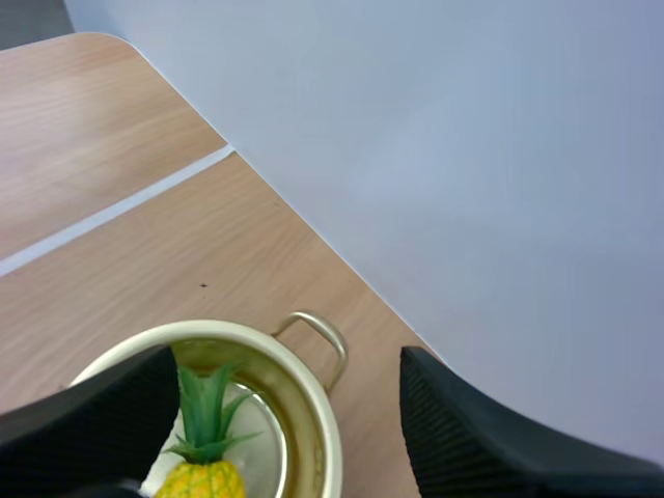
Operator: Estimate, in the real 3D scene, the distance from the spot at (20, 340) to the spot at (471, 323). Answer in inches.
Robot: 13.3
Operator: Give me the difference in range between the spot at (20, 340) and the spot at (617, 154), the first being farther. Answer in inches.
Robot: 4.3
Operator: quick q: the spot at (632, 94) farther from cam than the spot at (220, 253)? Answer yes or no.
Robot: no
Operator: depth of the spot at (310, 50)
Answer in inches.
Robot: 10.7
